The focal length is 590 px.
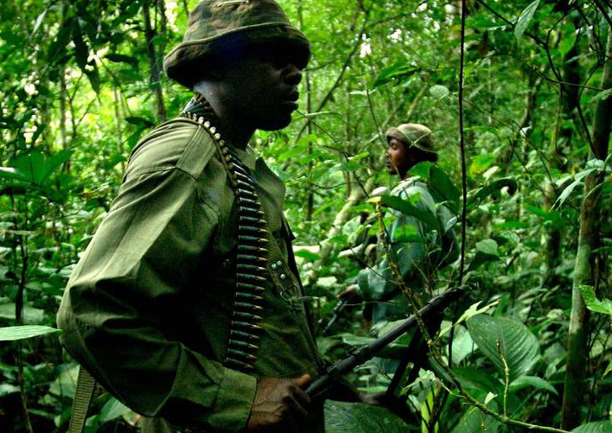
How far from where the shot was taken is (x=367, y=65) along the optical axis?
6552mm

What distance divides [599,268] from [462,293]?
637 millimetres

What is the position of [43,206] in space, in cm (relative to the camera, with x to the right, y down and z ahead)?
(-126, -5, 282)

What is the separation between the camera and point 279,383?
1577 millimetres

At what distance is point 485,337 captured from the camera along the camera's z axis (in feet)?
7.33

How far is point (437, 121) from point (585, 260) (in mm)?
5683

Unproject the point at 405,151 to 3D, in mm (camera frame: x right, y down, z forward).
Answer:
(731, -475, 4374)

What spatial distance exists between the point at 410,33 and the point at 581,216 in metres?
4.47

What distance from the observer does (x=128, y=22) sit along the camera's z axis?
360cm

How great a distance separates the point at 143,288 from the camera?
1364 mm

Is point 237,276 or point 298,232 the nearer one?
point 237,276

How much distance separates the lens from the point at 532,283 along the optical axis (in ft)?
15.7

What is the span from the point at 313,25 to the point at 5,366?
16.2 ft

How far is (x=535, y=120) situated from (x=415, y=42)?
1.57 meters

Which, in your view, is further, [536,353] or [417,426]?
[417,426]

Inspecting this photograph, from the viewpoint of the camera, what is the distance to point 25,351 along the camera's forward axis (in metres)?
3.61

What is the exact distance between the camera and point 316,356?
5.81 ft

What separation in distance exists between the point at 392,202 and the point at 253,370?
826mm

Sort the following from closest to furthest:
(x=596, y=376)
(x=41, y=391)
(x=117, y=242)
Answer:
(x=117, y=242), (x=596, y=376), (x=41, y=391)

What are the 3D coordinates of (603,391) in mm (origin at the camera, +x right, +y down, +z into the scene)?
(1500, 885, 3008)

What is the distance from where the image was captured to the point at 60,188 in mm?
2671

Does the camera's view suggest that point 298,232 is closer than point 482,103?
Yes

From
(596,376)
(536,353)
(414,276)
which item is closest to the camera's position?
(536,353)
